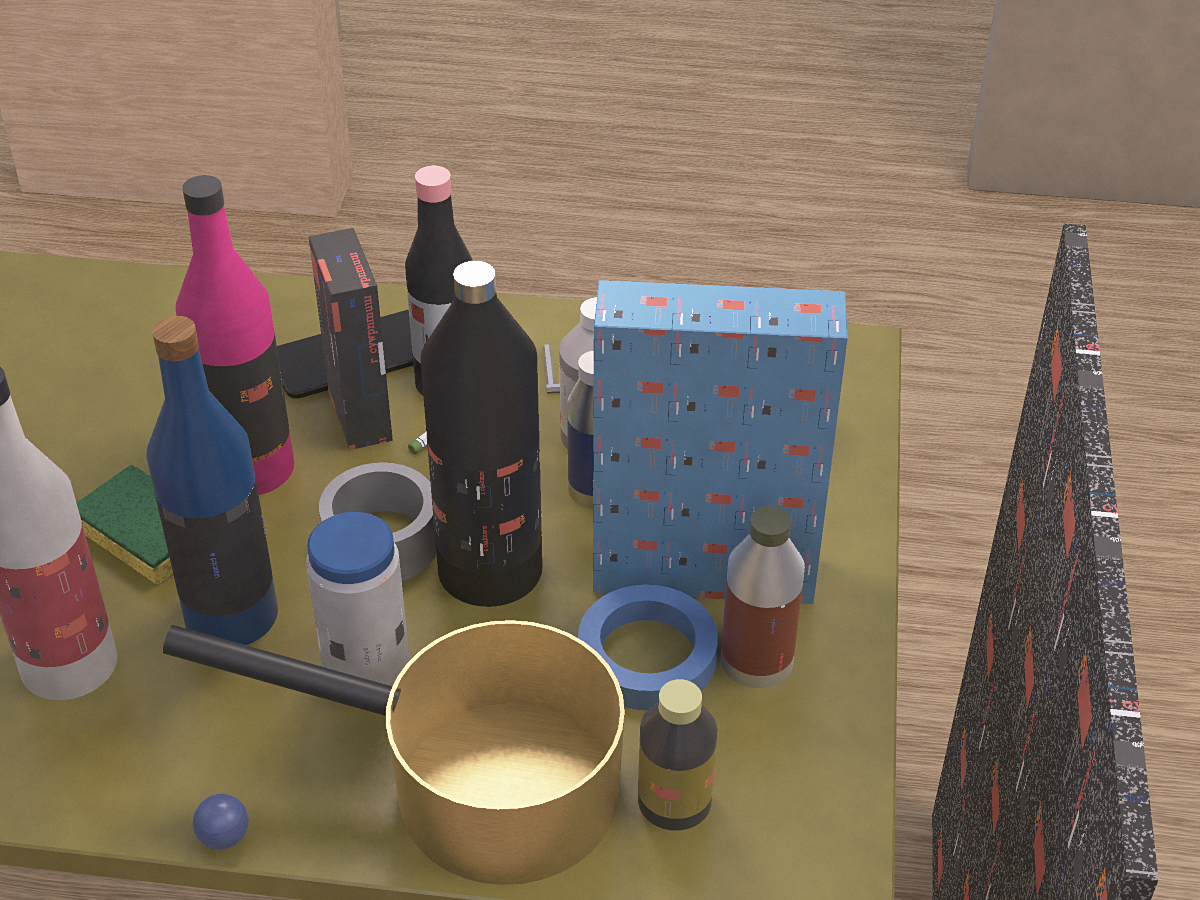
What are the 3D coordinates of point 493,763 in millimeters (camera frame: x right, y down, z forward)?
(-81, 237, 1364)

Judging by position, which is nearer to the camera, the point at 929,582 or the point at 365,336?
the point at 365,336

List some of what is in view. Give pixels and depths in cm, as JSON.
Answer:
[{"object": "bottle", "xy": [483, 445], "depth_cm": 136.0}, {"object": "hex key", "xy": [549, 370], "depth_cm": 169.0}]

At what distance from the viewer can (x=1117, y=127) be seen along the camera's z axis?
315.4 cm

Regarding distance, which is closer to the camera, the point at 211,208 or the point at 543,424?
the point at 211,208

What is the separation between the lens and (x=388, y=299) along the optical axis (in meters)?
1.78

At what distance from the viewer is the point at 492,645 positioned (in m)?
1.36

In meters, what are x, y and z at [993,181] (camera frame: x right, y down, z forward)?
(0.712, -0.486, 3.262)

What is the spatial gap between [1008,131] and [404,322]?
176.7 cm

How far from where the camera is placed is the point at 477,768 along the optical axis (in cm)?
136.0

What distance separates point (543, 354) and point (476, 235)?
4.931 feet

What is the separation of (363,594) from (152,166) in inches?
80.88

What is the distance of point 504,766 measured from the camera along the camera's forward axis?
1362mm

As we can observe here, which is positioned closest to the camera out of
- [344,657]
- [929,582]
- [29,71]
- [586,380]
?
[344,657]

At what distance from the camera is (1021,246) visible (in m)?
3.16

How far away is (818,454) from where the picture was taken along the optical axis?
137.2 cm

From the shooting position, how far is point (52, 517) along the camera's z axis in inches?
50.94

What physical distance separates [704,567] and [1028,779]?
0.36 m
